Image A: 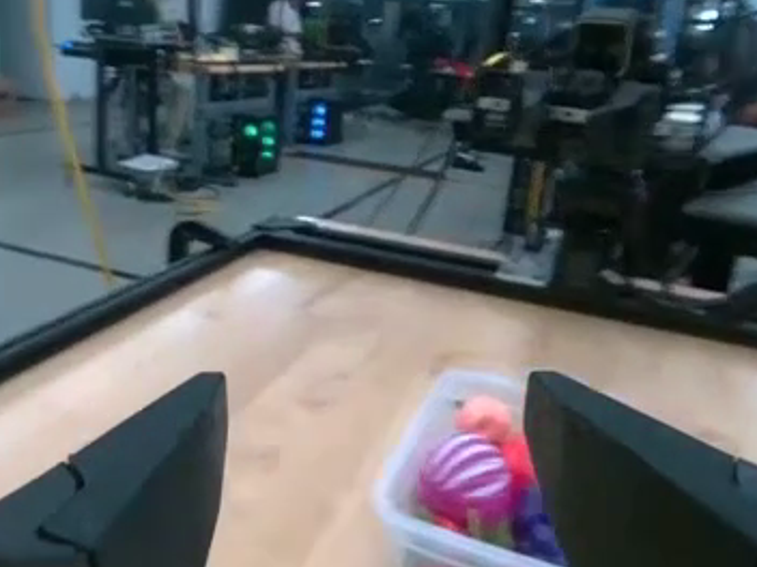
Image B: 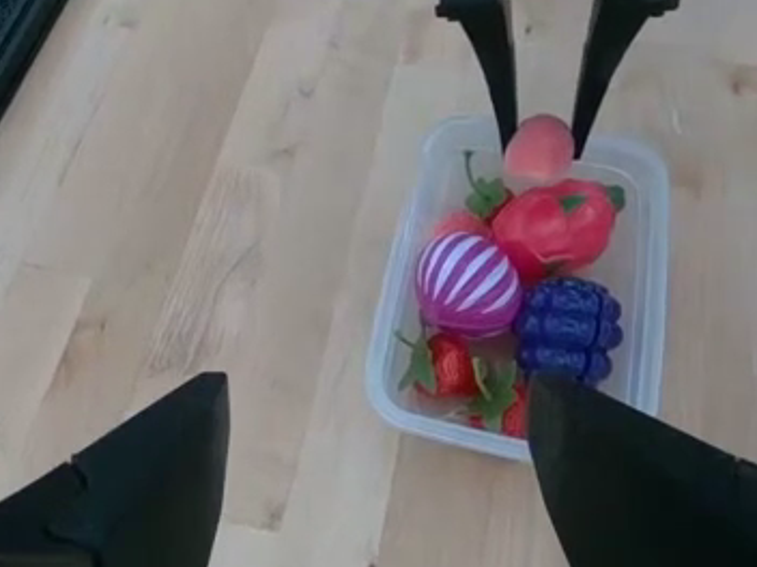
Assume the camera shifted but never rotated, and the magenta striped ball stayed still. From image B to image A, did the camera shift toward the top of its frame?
Yes.
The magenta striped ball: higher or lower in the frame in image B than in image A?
Higher.
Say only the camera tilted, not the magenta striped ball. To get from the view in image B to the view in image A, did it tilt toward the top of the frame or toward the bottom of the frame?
Toward the top of the frame.
